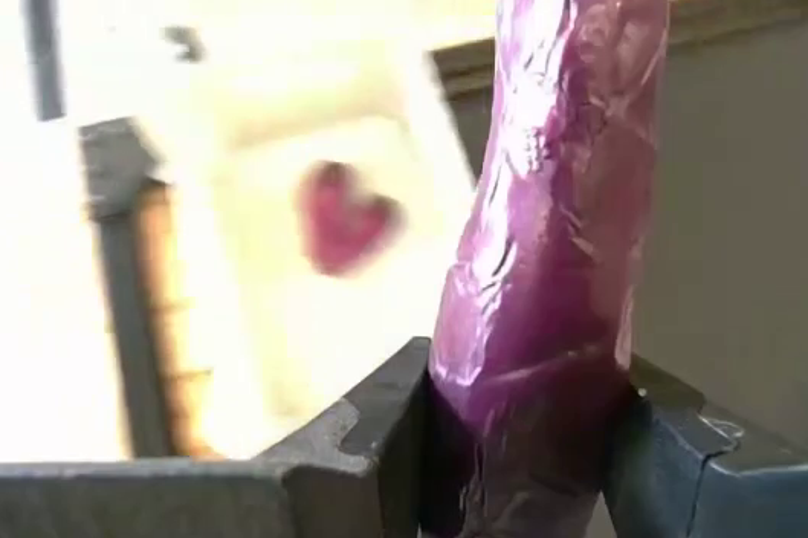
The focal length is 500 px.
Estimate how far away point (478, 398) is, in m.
0.077
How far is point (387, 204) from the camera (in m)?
0.318
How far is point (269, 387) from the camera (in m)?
0.291
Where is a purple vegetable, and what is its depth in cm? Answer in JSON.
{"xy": [558, 236], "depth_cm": 7.1}
